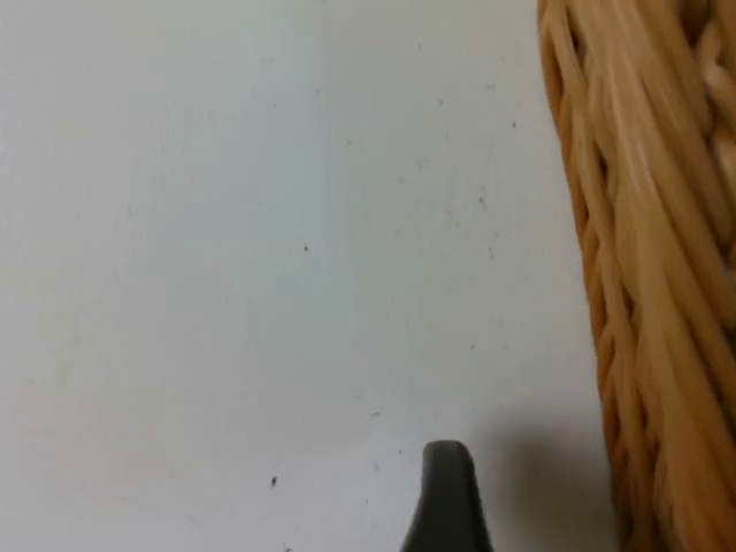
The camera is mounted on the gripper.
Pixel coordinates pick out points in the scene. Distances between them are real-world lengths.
1. How far do you reckon the spot at (263, 472) is from the spot at (87, 94)?
77mm
2. The spot at (487, 225) and the spot at (32, 217): which one is nearer to the camera?
The spot at (32, 217)
3. i need the depth for the spot at (297, 41)
135mm
4. Please report the distance between the lens and the spot at (263, 472).
140mm
5. Please tell me the depth of the spot at (87, 94) as seen from the camera.
126mm
6. Along the viewing direction, how far away is the spot at (76, 519)?
131mm
7. Tell me the distance from the camera to the spot at (412, 239).
143mm
